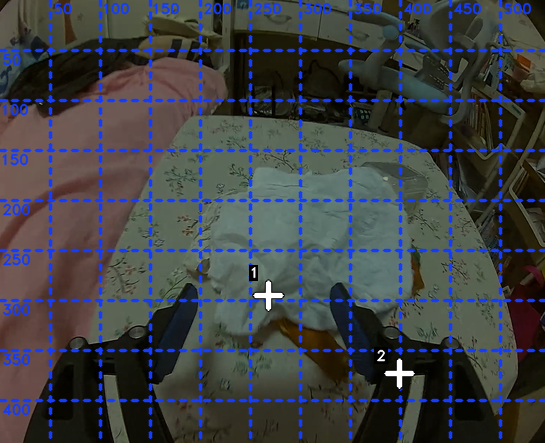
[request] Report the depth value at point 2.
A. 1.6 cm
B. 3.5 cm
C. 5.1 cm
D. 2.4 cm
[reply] C. 5.1 cm
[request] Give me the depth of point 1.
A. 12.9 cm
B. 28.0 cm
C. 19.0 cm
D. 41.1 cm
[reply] A. 12.9 cm
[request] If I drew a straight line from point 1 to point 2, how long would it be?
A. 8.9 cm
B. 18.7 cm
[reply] A. 8.9 cm
